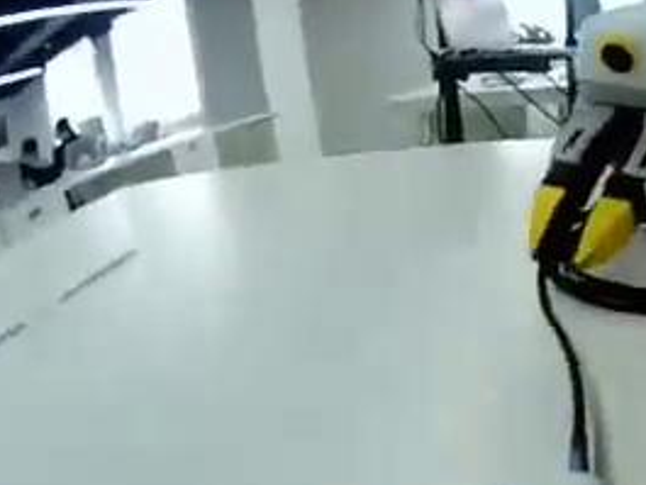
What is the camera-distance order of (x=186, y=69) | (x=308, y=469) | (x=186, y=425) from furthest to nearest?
1. (x=186, y=69)
2. (x=186, y=425)
3. (x=308, y=469)

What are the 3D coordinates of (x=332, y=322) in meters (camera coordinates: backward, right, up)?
(-0.287, 0.005, -0.045)

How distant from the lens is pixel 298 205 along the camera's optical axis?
1.776 feet

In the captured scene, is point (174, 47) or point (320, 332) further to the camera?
point (174, 47)

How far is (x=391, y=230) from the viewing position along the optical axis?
407 millimetres

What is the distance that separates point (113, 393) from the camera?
279 mm

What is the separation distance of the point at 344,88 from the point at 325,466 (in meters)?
5.045

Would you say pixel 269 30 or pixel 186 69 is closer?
pixel 269 30

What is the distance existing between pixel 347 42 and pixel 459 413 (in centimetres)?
503.0

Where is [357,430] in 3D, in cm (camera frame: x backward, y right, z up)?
(-19.8, 1.1, -7.5)

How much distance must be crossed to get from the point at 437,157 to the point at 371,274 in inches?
12.74

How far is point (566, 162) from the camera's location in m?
0.276

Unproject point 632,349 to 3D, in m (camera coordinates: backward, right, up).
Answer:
(-0.190, 0.133, -0.047)

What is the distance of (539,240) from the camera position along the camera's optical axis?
0.250m

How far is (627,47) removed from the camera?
0.805ft

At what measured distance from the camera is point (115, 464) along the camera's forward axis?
0.217 m

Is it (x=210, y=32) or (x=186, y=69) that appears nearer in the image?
(x=210, y=32)

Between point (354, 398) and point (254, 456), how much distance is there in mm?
52

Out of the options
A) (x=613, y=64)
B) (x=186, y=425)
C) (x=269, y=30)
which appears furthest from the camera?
(x=269, y=30)

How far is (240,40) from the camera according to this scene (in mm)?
3816

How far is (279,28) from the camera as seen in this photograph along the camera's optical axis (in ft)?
12.571

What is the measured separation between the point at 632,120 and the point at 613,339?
15.9 centimetres
